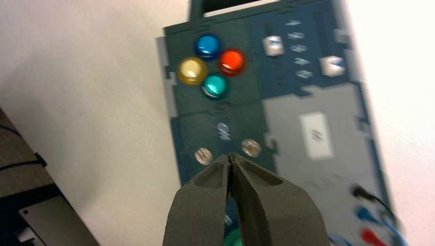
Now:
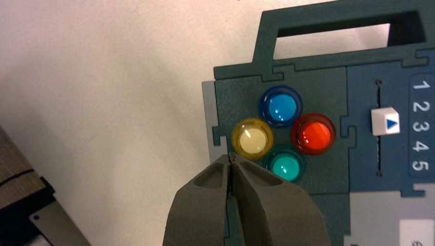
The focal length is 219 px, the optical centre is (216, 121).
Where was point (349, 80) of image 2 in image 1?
[248, 25]
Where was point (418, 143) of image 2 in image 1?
[296, 58]
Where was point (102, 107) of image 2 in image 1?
[90, 87]
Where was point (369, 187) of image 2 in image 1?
[274, 93]
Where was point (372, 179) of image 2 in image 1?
[275, 88]
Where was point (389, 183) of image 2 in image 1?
[286, 89]
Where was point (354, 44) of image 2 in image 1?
hidden
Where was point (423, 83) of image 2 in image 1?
[292, 21]
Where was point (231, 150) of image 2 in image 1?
[178, 80]
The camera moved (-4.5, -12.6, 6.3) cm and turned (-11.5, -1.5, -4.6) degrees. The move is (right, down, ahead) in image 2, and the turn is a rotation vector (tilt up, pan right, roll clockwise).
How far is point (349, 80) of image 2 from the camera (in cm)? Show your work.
Match in image 1: (248, 25)
Lens distortion: small
Corrected for the turn = (248, 25) rotated by (11.5, 1.5, 4.6) degrees = (269, -30)
Parallax in y = -30 - 80 = -110 px
Pixels from centre = -30 - 121 = -151 px
Depth = (focal length · move down - pixels from centre · move ahead) / parallax = (219 · (-12.6) - (-151) · 6.3) / (-110) = (-2759.4 - (-951.3)) / (-110) = -1808.1 / (-110) = 16.4 cm
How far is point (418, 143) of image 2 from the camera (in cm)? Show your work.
Match in image 1: (296, 58)
Lens distortion: small
Corrected for the turn = (296, 58) rotated by (11.5, 1.5, 4.6) degrees = (317, 14)
Parallax in y = 14 - 143 = -129 px
Pixels from centre = 14 - 121 = -107 px
Depth = (focal length · move down - pixels from centre · move ahead) / parallax = (219 · (-12.6) - (-107) · 6.3) / (-129) = (-2759.4 - (-674.1)) / (-129) = -2085.3 / (-129) = 16.2 cm
